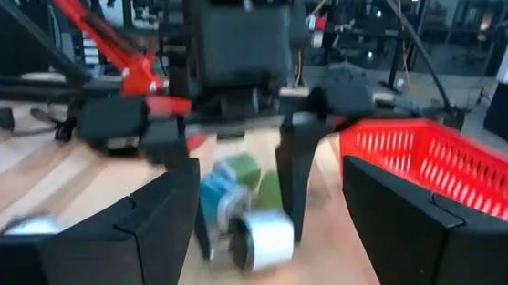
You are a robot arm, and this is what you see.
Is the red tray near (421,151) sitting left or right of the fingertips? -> right
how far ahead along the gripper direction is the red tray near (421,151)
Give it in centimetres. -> 18.2
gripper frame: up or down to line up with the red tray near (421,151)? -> down
